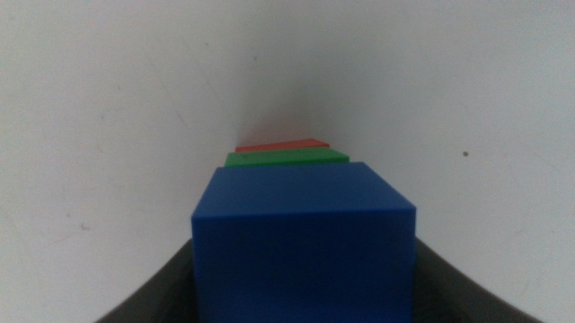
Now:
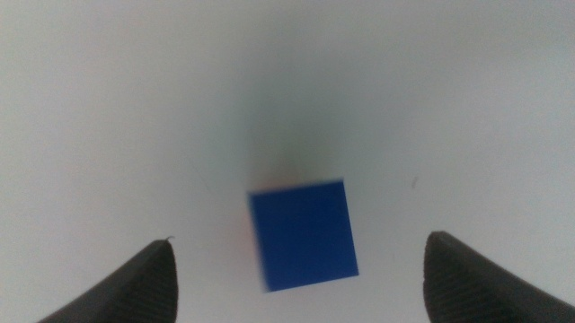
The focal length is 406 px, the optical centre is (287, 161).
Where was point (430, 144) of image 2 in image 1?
[482, 120]
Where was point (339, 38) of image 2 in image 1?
out of view
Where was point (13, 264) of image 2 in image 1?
out of view
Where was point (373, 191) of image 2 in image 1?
[398, 171]
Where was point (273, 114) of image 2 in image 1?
[286, 53]
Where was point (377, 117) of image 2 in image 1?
[421, 77]
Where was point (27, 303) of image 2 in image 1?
out of view
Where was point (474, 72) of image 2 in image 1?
[557, 33]
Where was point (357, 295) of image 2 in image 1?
hidden
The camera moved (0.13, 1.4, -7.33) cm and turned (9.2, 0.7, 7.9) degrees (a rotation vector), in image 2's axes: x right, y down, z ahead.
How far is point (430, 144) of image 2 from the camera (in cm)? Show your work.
In image 1: (482, 120)
Lens distortion: small
Without the rotation = (482, 120) rotated by (-9.2, -0.7, -7.9) degrees = (471, 159)
Shift in x = 471 - 430 = 41 px
Pixels from centre = 471 - 287 = 184 px
Depth = (focal length · move right - pixels from centre · move ahead) / shift = (406 · 0.13 - 184 · (-7.33)) / 41 = (52.78 - (-1348.72)) / 41 = 1401.5 / 41 = 34.2 cm
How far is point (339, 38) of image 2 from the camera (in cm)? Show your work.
In image 1: out of view, so can't triangulate
Estimated depth ≈ 34.3 cm
